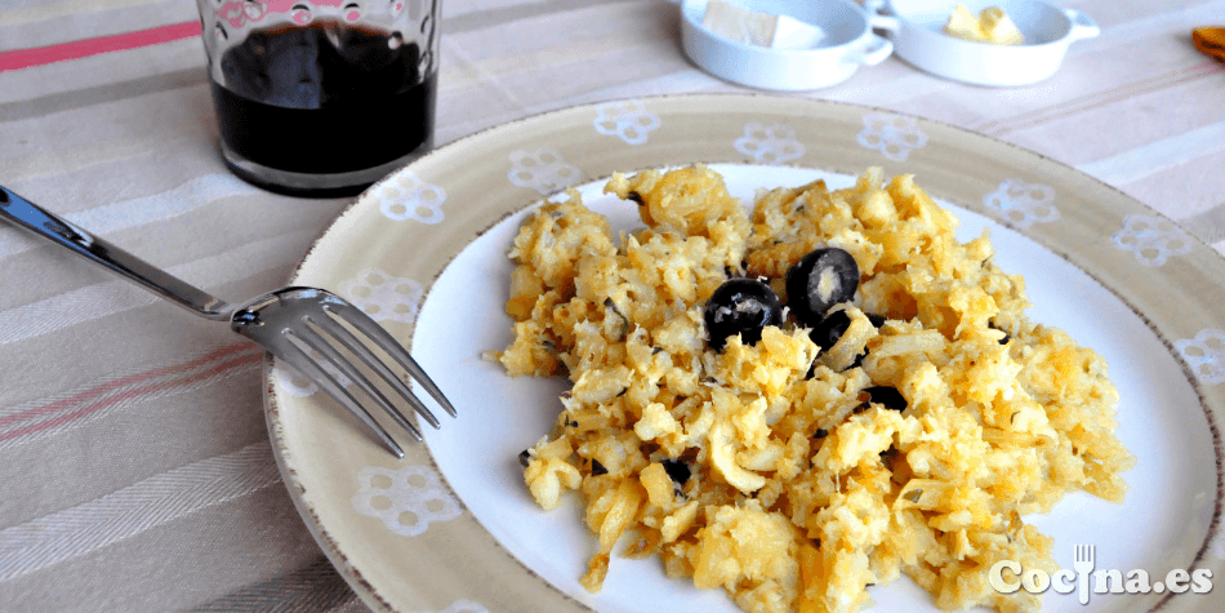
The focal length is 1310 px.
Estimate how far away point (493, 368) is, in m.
0.335
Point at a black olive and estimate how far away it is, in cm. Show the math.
Location: (820, 283)
Edge pixels: (793, 311), (849, 253)
Apparent size = √((849 - 793)² + (311 - 253)²) = 81 px
Real size ≈ 2.0 cm
Depth = focal length · real size / apparent size = 1310 · 2.0 / 81 = 32.3 cm
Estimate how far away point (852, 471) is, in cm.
29.7
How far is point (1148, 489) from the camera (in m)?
0.318
